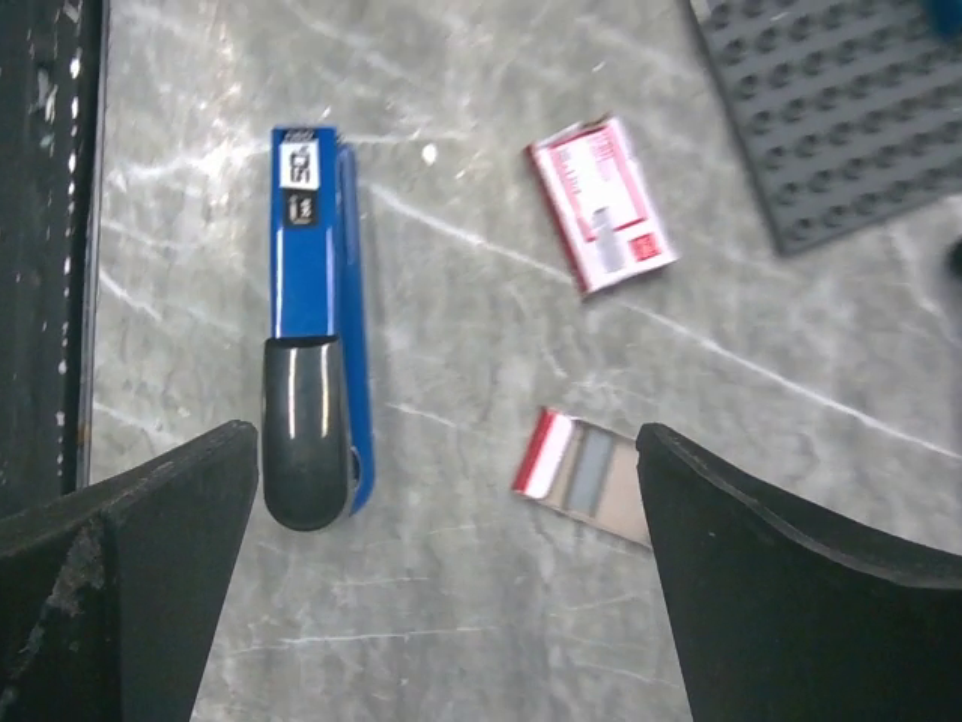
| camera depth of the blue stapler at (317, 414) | 8.3 inches |
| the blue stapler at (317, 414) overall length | 5.5 inches |
